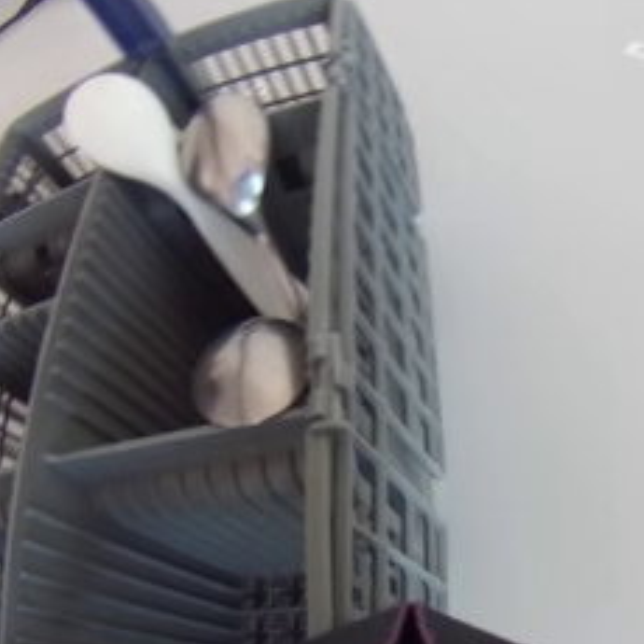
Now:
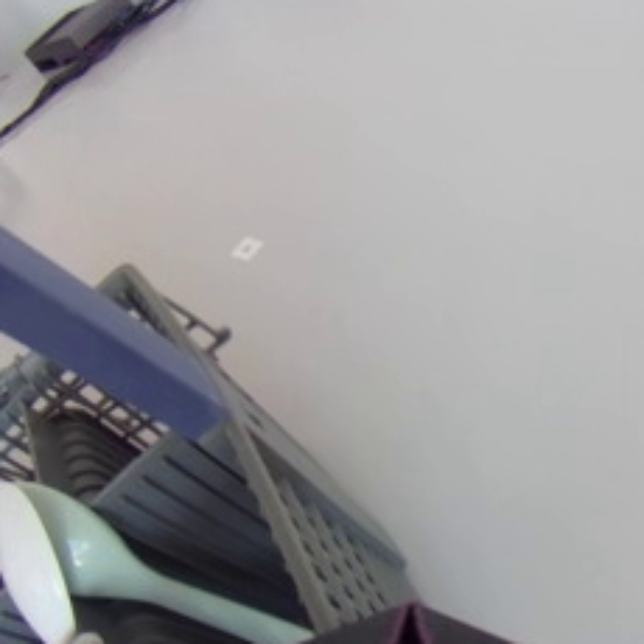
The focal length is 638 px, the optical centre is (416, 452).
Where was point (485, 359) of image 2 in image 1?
[484, 152]
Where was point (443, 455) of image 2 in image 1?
[451, 217]
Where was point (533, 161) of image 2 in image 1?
[518, 25]
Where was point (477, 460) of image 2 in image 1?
[481, 219]
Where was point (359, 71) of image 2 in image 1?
out of view
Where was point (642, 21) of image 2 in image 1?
out of view
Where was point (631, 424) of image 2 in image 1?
[611, 194]
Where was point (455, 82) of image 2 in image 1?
out of view
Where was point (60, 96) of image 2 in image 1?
[46, 4]
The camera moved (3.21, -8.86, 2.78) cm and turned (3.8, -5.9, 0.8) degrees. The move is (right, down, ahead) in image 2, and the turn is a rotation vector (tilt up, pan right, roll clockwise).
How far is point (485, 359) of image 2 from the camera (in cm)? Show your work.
In image 1: (484, 152)
Lens distortion: too large to triangulate
Depth ≈ 25.9 cm
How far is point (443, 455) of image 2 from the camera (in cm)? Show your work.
In image 1: (451, 217)
Lens distortion: too large to triangulate
Depth ≈ 24.8 cm
